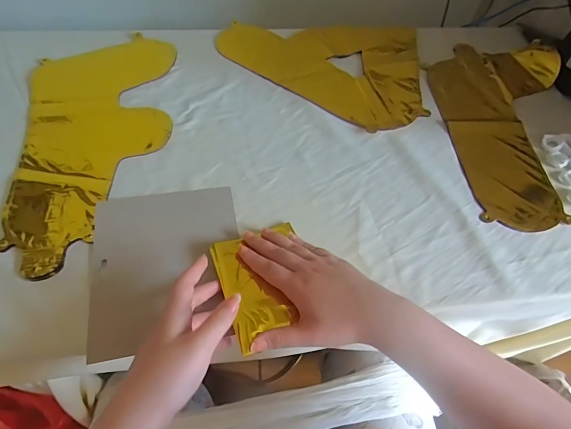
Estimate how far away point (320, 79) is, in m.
0.643
